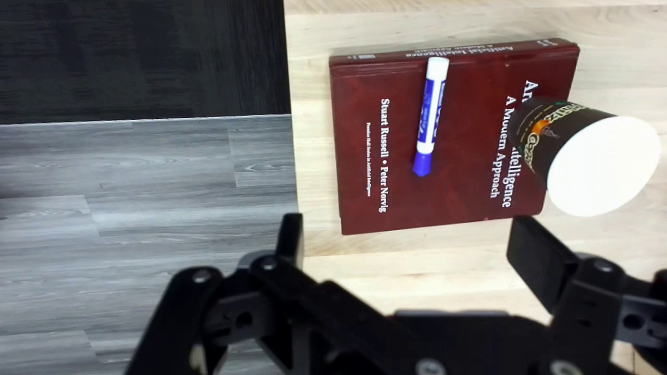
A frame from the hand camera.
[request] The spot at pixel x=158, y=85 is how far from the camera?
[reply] 121.4 cm.
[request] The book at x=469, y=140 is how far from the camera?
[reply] 40.5 cm.
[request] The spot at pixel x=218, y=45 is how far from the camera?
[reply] 117.1 cm.
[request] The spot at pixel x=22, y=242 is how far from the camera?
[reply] 146.2 cm.
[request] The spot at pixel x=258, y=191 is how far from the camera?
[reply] 143.7 cm.
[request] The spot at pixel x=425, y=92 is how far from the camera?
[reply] 36.6 cm.
